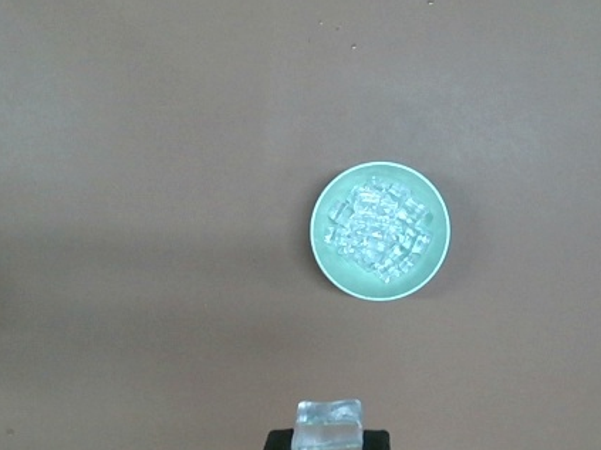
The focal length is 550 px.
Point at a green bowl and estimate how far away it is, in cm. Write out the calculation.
Position in the image: (358, 283)
Edges: (310, 231), (449, 231)
Size in the image = 449 - 310 = 139 px
True size: about 13.6 cm
Depth = focal length * true size / size in the image = 550 * 13.6 / 139 = 53.8 cm
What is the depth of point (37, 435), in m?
0.605
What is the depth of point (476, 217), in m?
0.582
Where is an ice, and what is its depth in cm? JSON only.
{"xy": [327, 442], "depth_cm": 14.3}
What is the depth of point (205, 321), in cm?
59.1
